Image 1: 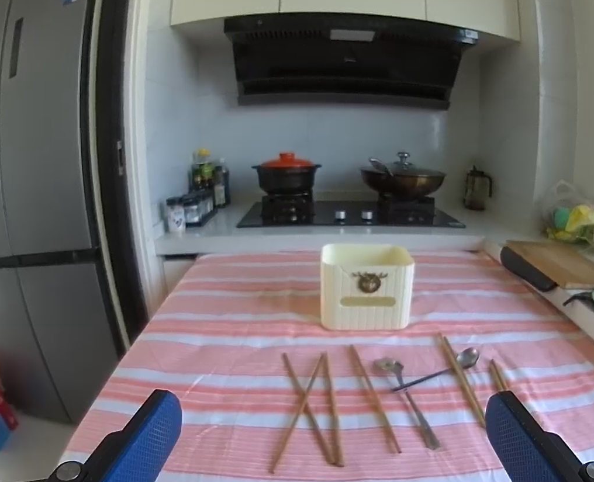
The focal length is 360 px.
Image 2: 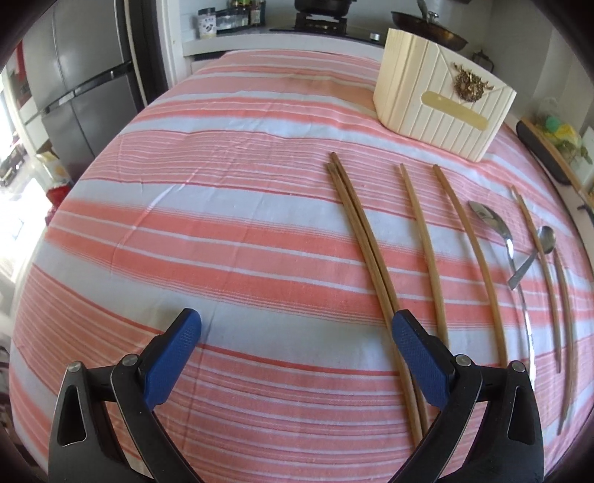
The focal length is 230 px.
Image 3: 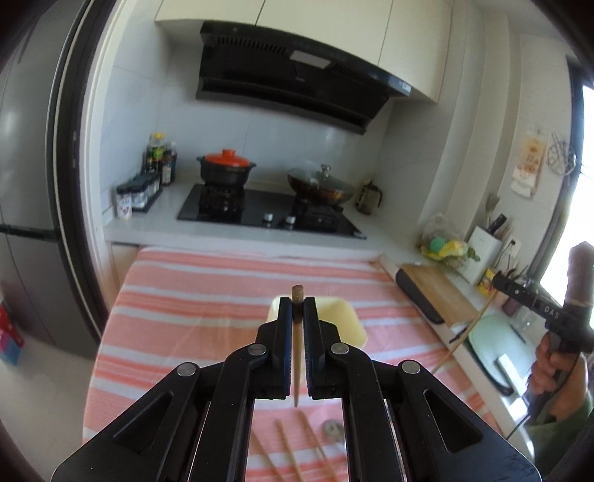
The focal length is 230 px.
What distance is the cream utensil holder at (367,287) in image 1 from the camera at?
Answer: ~59.2 cm
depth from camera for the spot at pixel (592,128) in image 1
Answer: ~89.4 cm
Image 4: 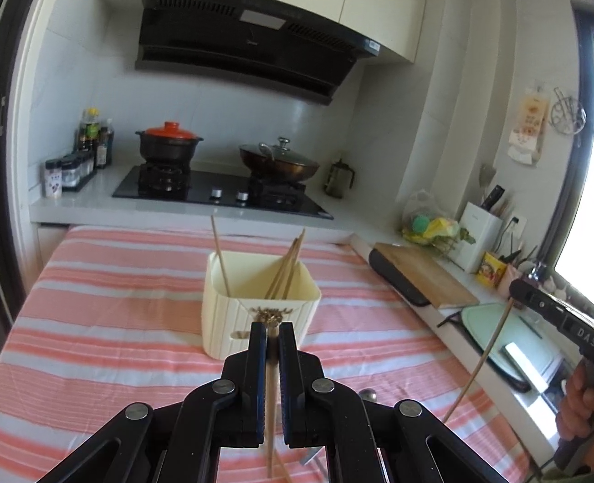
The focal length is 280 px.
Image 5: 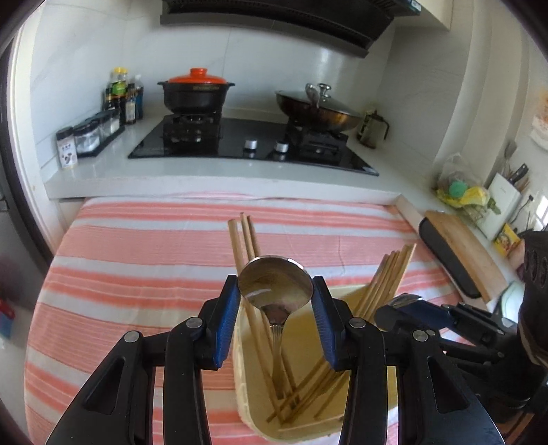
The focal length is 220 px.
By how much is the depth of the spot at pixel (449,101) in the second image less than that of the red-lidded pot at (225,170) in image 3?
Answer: 62.9 cm
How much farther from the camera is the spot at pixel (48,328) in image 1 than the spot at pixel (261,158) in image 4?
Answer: 15.9 cm
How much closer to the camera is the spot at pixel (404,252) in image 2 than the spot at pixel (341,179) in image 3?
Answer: 115.6 cm
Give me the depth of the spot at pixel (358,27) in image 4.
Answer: ~80.8 cm
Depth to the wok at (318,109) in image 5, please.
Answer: ~55.4 cm
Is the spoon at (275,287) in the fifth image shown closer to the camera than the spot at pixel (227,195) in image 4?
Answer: Yes
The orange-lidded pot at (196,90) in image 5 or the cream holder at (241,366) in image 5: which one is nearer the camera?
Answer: The cream holder
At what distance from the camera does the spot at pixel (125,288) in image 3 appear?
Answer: ~44.8 cm
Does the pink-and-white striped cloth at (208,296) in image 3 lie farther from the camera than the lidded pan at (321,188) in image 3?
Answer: No
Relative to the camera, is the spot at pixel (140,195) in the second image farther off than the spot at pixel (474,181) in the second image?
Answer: No
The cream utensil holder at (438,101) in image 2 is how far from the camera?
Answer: ~17.3 cm
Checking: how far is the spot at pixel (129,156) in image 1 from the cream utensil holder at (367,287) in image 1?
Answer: ~74.2 cm
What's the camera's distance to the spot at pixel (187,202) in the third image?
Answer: ~81.9 cm
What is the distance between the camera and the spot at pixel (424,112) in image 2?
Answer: ~19.2 cm
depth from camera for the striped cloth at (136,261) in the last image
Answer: ~29.5 cm
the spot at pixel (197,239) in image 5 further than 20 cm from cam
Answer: Yes
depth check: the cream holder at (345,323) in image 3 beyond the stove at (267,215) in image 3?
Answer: No
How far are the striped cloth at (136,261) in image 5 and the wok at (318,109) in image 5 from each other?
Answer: ~58.4 cm
